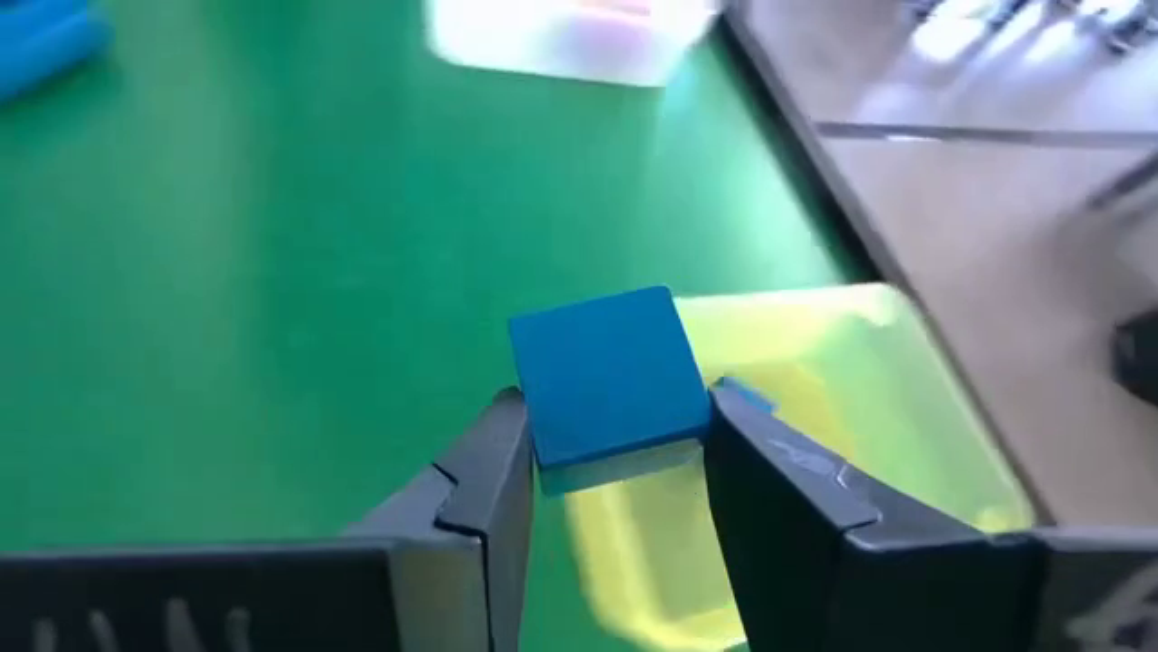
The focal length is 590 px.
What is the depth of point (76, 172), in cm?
26.3
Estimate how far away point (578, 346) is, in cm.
9.9
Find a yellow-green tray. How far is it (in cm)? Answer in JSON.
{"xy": [880, 406], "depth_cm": 30.0}
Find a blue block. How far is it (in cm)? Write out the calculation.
Location: (610, 379)
Edges: (524, 396), (693, 357)
Size in pixels = √((693 - 524)² + (396 - 357)²) = 173 px
Physical size ≈ 2.8 cm
Distance from the camera = focal length · physical size / size in pixels = 590 · 2.8 / 173 = 9.5 cm
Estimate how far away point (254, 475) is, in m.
0.223
